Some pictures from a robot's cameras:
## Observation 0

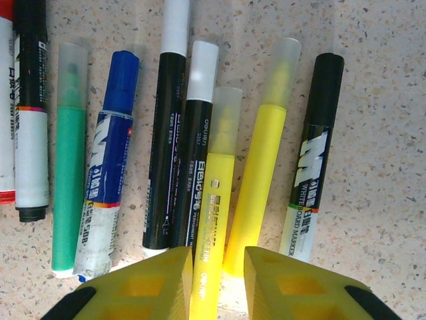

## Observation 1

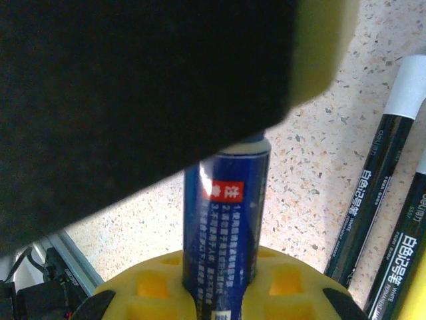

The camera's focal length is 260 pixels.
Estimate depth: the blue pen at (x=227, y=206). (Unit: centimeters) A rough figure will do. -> 6
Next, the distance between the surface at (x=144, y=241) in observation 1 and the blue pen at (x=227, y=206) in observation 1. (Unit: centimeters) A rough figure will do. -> 27
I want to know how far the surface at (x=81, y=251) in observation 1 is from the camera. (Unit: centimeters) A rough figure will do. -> 41
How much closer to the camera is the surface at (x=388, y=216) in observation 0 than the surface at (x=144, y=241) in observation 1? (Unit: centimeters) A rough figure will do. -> 15
